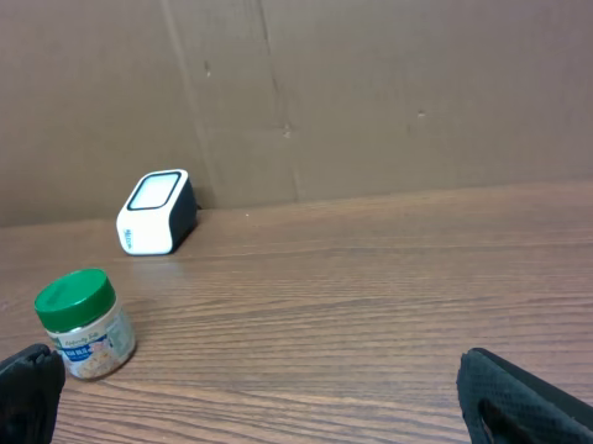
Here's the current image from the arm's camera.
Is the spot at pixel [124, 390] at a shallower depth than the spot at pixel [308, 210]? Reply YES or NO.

YES

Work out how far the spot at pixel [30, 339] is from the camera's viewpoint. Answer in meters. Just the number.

0.434

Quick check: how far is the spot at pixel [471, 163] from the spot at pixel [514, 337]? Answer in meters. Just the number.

0.310

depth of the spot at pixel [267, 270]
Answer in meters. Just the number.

0.482

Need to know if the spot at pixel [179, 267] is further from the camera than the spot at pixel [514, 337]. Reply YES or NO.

YES

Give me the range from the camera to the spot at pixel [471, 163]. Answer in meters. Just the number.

0.578

